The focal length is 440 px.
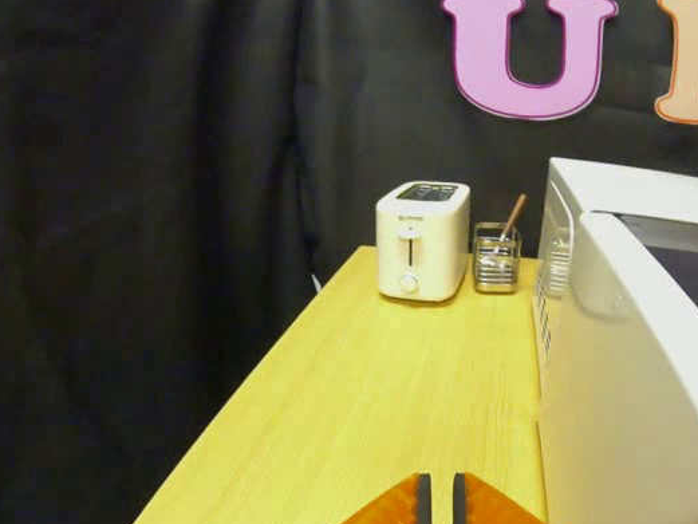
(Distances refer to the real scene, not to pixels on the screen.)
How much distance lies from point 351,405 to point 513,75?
670 mm

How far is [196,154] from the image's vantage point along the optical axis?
620 mm

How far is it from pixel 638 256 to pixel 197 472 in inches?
16.27

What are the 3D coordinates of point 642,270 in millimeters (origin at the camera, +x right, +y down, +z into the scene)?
(159, 2, 195)

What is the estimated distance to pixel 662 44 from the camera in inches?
19.46

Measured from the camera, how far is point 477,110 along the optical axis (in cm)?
72.3

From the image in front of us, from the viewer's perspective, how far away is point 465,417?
15.44 inches

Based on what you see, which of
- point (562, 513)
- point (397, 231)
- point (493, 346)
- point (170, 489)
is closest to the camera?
point (562, 513)

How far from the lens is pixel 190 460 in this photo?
0.35m

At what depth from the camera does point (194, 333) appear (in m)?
0.63

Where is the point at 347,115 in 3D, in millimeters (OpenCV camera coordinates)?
(-14, -324, 798)

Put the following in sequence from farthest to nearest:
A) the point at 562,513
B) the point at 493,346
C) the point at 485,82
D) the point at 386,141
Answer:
the point at 386,141, the point at 485,82, the point at 493,346, the point at 562,513

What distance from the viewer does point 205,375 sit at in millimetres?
652

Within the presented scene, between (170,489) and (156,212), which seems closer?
(170,489)

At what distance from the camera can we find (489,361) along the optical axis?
47.8cm

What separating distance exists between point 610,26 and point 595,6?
0.05 meters

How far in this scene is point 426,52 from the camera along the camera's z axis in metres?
0.71

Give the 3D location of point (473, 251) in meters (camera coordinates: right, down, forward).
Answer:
(0.202, -0.022, 0.677)

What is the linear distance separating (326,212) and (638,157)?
612mm

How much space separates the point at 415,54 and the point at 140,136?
518mm

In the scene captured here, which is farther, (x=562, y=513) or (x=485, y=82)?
(x=485, y=82)

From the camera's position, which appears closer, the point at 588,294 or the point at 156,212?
the point at 588,294

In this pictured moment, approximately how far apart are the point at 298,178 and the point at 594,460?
0.79m
